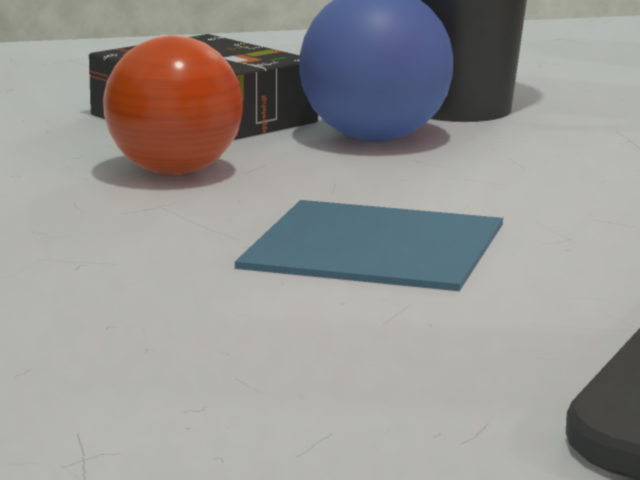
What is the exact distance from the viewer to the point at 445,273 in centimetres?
60.6

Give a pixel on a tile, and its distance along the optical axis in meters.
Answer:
[373, 245], 0.635 meters

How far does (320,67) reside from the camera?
29.82 inches

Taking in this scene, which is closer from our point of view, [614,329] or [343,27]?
[614,329]

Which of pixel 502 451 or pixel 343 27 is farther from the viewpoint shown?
pixel 343 27

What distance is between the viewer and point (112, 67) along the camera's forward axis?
0.808 metres

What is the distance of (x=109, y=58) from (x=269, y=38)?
0.211 meters

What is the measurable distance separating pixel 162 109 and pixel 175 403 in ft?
0.720

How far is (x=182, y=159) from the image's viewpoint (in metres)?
0.711

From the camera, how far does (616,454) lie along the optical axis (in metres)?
0.457

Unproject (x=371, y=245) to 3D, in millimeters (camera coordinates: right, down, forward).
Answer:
(18, 2, 635)

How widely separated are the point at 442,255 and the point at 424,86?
0.149m

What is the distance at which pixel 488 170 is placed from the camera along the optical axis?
74.2 cm

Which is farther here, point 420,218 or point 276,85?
point 276,85

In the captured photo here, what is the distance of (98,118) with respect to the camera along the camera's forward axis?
2.702 ft

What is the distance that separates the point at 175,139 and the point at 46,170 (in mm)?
67

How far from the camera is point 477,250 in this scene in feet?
2.068

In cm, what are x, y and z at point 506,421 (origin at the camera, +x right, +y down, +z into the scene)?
(5.2, 5.0, 49.3)
